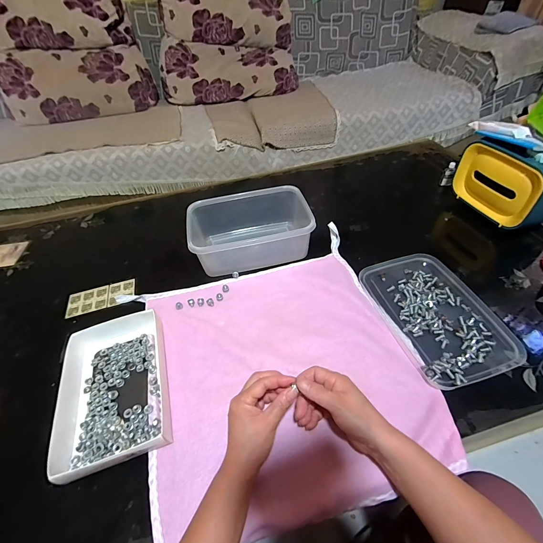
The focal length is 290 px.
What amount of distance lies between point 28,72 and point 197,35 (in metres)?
0.76

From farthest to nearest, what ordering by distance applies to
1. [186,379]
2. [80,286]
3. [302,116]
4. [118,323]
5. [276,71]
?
[276,71] > [302,116] > [80,286] > [118,323] > [186,379]

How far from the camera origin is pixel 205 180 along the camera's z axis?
1.26 meters

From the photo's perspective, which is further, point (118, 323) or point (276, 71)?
point (276, 71)

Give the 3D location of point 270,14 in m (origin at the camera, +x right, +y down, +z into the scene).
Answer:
(-0.006, -1.266, 1.424)

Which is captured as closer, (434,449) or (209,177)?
(434,449)

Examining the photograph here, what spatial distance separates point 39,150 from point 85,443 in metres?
1.24

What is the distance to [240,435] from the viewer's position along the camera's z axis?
0.33 meters

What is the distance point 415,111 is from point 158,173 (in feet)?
4.04

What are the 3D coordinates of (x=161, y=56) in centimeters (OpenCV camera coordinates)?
(-55.1, -107.4, 144.2)

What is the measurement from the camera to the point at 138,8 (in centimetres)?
143.4

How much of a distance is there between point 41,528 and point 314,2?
2288 mm

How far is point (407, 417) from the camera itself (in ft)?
1.26

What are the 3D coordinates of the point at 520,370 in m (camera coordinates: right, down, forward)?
(0.360, 0.142, 0.418)

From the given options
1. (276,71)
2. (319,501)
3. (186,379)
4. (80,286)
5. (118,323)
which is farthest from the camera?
(276,71)

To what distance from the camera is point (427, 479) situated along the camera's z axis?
0.30 m

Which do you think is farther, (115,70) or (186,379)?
(115,70)

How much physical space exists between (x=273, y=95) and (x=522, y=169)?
1.27 metres

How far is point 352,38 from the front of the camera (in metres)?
1.76

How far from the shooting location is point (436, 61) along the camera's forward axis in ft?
5.63

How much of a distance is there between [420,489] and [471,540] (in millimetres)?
51

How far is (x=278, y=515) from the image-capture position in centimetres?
32.7

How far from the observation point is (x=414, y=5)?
5.842ft
